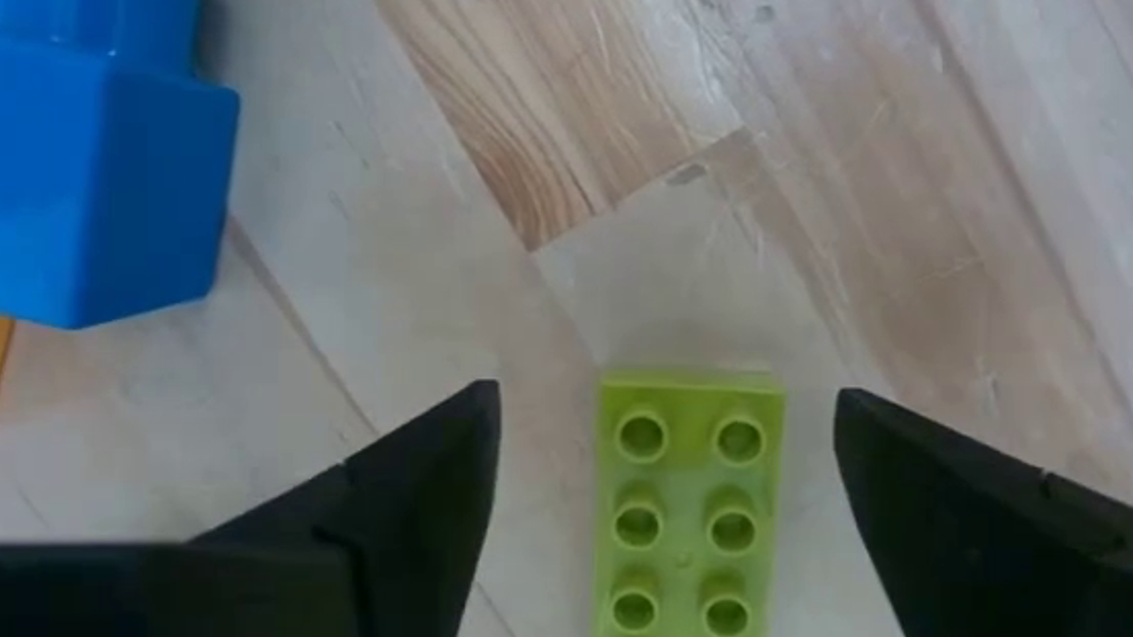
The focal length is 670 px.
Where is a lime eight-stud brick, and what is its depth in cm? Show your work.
Pixel: (691, 427)
Endpoints: (597, 517), (774, 520)
Size in pixels = sqrt((774 - 597)**2 + (520 - 517)**2) = 177 px
Physical size ~ 3.1 cm
Depth = focal length * physical size / size in pixels = 670 * 3.1 / 177 = 11.7 cm
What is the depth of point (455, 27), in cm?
11.4
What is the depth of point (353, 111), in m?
0.117
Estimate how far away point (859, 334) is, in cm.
11.9
